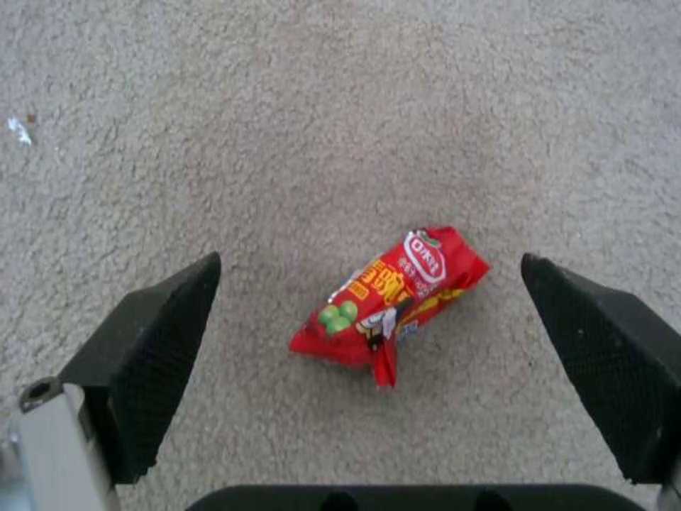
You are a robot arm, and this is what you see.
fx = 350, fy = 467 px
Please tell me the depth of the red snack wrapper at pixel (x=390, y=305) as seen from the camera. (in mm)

Roughly 134 mm

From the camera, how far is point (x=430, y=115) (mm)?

Roughly 172 mm

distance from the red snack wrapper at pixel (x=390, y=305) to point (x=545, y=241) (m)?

Roughly 0.084 m

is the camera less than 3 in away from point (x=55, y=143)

No

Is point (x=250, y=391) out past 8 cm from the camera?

Yes

